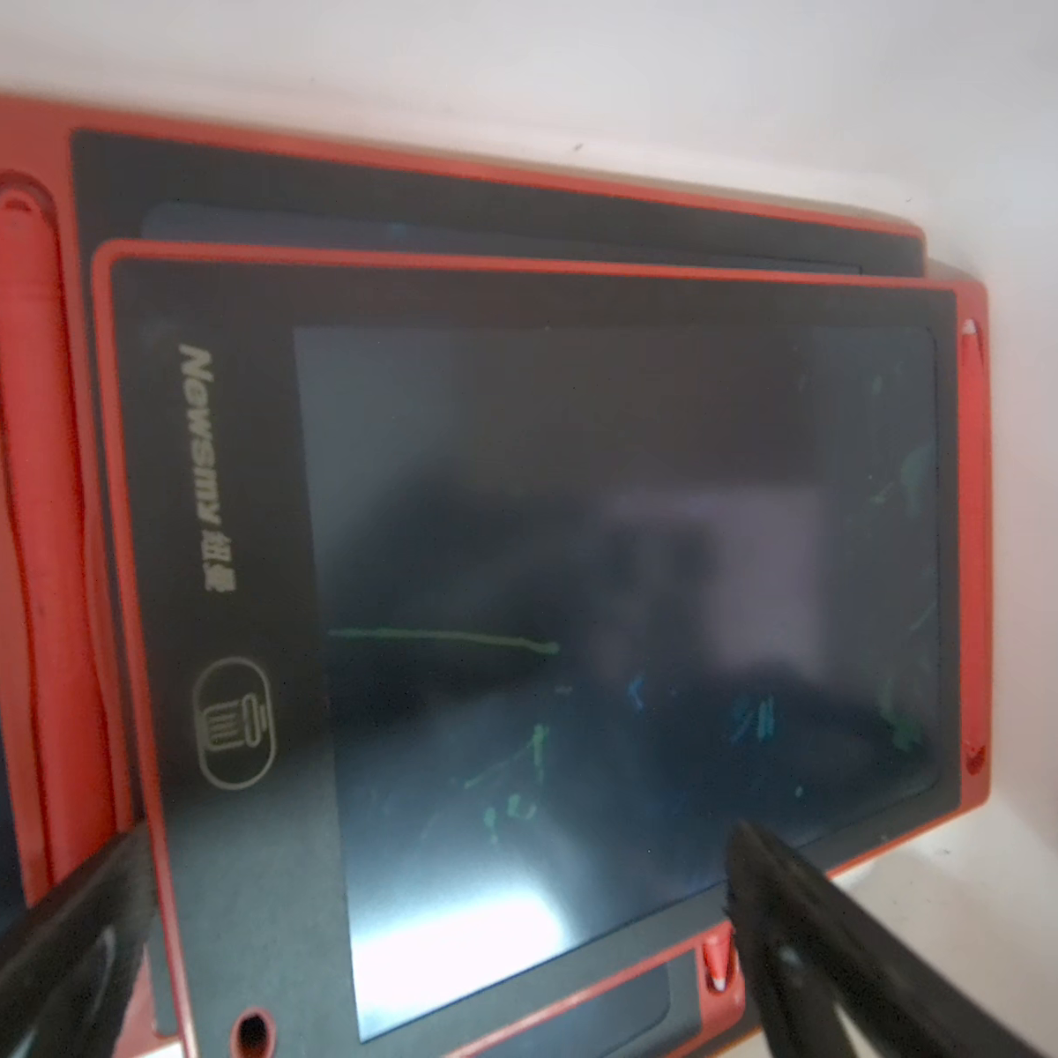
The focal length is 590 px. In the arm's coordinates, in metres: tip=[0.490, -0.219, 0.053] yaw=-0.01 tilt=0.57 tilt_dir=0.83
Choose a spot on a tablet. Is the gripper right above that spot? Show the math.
Tablet: at (551, 534)
Where the gripper would land: (399, 793)
Gap right in the picture ≈ 0.034 m
Gap up in the picture ≈ 0.045 m
Picture right, in the arm's axes = (cos(yaw), sin(yaw)) = (cos(-0.01), sin(-0.01)) = (1.000, -0.010)
Picture up, in the arm's axes = (-sin(yaw), cos(yaw)) = (0.010, 1.000)
Move = gap right · picture right + gap up · picture up = 0.034 · (1.000, -0.010) + 0.045 · (0.010, 1.000) = (0.034, 0.045) m
New position = tip + move = (0.490, -0.219) + (0.034, 0.045) = (0.524, -0.174) m
Length of the move = √(0.034² + 0.045²) = 0.056 m
Lined up (within 0.02 m)? 0.056 ≥ 0.02, so no
